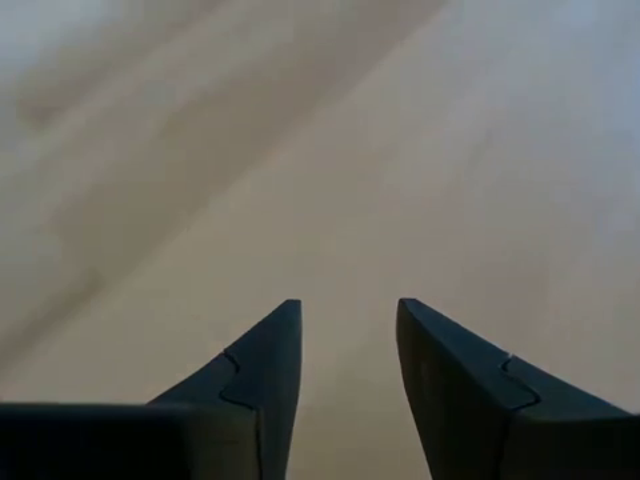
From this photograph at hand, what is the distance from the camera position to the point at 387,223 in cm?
20.3

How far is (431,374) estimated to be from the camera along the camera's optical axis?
8.1cm

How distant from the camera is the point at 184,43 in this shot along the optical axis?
240 millimetres

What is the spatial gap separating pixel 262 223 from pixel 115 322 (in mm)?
77

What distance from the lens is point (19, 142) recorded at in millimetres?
210

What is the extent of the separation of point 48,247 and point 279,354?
16.4 cm

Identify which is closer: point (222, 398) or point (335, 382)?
point (222, 398)

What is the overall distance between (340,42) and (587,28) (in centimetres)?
14.5

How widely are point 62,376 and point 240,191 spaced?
0.360 feet

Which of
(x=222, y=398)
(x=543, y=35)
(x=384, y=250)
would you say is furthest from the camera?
(x=543, y=35)

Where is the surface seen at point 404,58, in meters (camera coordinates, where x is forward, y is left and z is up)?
(0.243, -0.047, 0.101)

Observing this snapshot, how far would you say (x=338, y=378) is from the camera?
0.575 ft

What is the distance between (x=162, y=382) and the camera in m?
0.170

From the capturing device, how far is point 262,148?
0.216m

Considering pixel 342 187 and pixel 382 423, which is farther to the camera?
pixel 342 187

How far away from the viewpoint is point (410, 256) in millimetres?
197

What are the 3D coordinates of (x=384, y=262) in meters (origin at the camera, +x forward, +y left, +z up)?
(0.196, -0.029, -0.010)

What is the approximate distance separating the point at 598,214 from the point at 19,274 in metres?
0.268

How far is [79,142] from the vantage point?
0.212 meters

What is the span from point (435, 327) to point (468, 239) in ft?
0.410

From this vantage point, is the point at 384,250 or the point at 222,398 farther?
the point at 384,250

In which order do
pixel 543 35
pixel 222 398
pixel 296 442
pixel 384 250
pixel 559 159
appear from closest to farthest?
pixel 222 398 → pixel 296 442 → pixel 384 250 → pixel 559 159 → pixel 543 35

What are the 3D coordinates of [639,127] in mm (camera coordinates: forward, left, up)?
(232, -166, 59)
